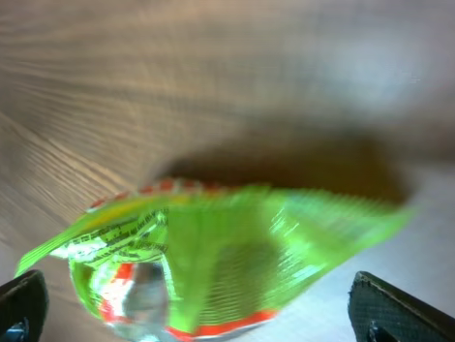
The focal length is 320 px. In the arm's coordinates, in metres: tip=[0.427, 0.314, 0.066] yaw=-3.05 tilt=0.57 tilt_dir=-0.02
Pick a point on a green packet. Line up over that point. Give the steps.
Green packet: at (239, 245)
Going straight down, the gripper lands at: (265, 214)
Gap right in the image ~ -0.007 m
Gap up in the image ~ -0.013 m
Image right, in the arm's axes = (cos(yaw), sin(yaw)) = (cos(-3.05), sin(-3.05)) = (-0.996, -0.091)
Image up, in the arm's axes = (-sin(yaw), cos(yaw)) = (0.091, -0.996)
Move = gap right * image right + gap up * image up = -0.007 * (-0.996, -0.091) + (-0.013) * (0.091, -0.996) = (0.006, 0.014) m
Goal = tip + move = (0.427, 0.314) + (0.006, 0.014) = (0.433, 0.328) m
Distance to move = sqrt(0.006**2 + 0.014**2) = 0.015 m
Lined up before the move (within 0.02 m)? 0.015 < 0.02, so yes
